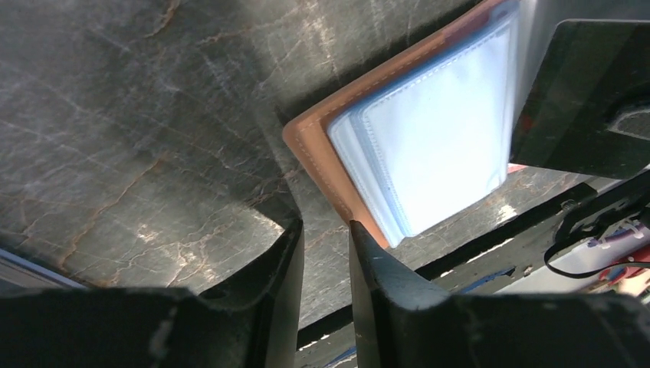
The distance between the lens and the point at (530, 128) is 13.7 centimetres.
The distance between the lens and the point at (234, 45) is 8.6 centimetres.
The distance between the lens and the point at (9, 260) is 10.0 centimetres.
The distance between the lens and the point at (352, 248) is 11.4 centimetres.
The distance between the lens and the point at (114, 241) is 11.6 centimetres.
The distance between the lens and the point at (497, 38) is 10.3 centimetres.
